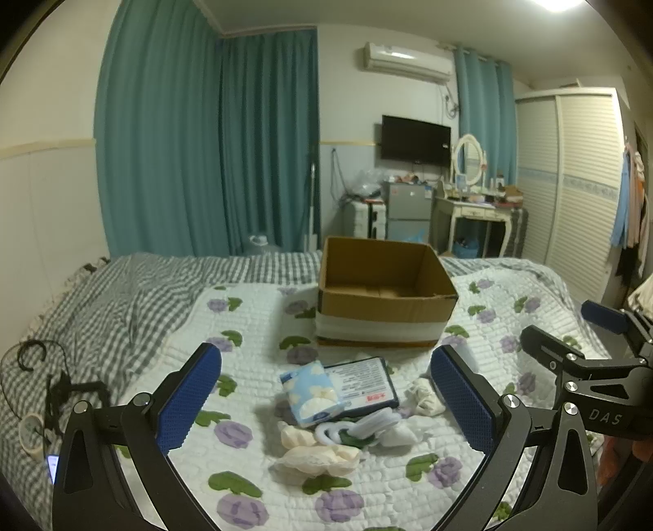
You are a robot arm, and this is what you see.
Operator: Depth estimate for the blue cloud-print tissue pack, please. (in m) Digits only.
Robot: 0.248
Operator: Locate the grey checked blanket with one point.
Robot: <123, 302>
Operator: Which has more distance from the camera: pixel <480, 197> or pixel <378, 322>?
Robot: pixel <480, 197>
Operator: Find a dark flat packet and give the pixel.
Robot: <363, 386>
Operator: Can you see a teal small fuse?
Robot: No
